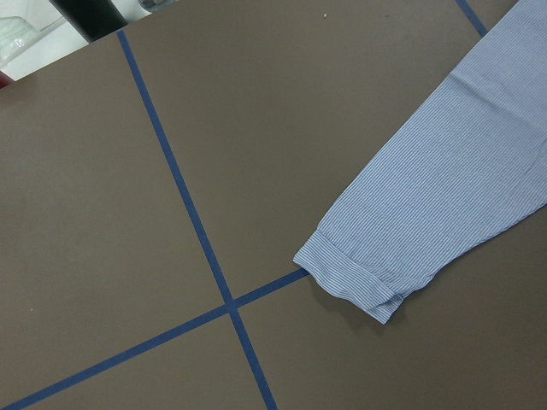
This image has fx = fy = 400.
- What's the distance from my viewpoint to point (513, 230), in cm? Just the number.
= 41.6
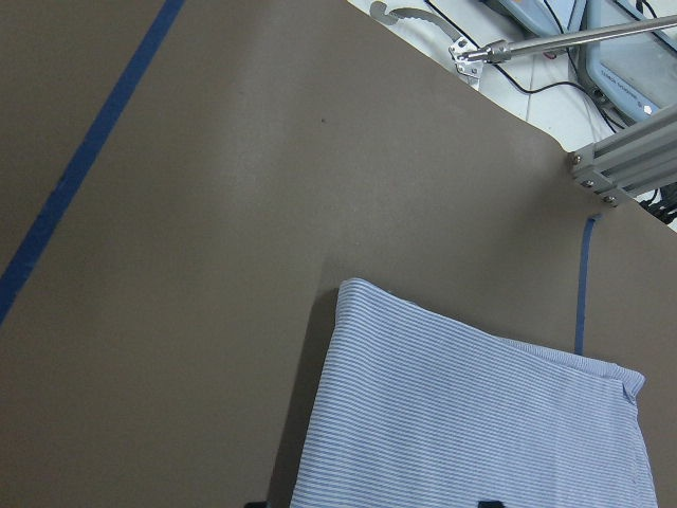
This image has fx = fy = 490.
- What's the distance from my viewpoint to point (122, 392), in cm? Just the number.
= 24.9
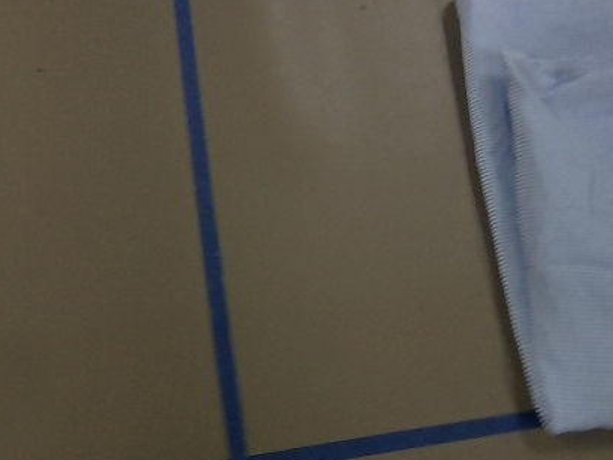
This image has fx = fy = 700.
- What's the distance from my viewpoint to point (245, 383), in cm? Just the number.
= 37.1
